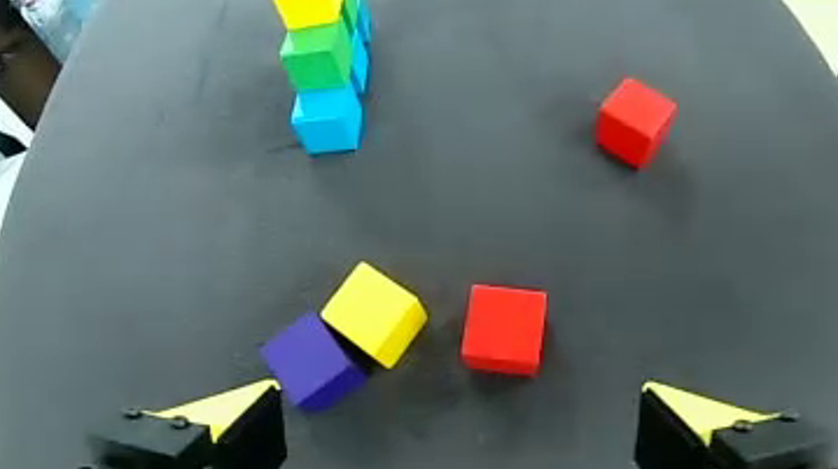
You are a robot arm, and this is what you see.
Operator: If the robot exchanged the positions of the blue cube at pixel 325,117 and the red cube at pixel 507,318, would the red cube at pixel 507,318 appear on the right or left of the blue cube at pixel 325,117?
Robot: left
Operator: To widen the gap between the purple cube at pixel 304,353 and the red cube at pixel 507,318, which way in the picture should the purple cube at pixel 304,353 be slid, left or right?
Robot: left
